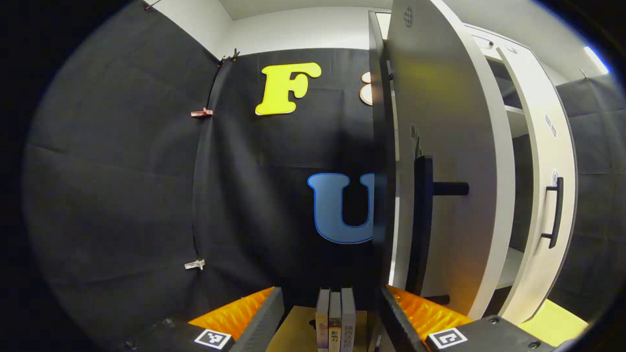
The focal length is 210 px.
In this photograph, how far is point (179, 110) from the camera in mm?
676

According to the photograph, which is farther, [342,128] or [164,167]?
[342,128]

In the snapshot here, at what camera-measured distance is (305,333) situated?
21.66 inches

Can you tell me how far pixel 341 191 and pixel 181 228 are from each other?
0.654 meters

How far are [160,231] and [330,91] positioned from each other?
3.023ft

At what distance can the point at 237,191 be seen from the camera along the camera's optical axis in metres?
0.827

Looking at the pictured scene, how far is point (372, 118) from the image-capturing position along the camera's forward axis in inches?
32.18

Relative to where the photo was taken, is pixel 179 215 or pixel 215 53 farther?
pixel 215 53

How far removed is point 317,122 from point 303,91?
0.188m

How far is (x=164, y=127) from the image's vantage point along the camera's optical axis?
2.002 ft

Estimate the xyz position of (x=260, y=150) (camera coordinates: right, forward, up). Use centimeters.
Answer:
(-21.9, 84.9, 12.2)

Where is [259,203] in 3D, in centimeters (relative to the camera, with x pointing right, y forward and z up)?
(-22.1, 83.0, -12.5)

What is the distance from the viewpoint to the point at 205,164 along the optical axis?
79.6 cm

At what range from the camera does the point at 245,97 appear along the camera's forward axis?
881mm

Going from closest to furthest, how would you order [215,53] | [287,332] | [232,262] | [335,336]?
1. [335,336]
2. [287,332]
3. [232,262]
4. [215,53]

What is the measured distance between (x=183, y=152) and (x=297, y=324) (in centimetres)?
88.2

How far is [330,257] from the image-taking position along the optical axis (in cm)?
78.6

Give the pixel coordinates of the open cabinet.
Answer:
(517, 168)
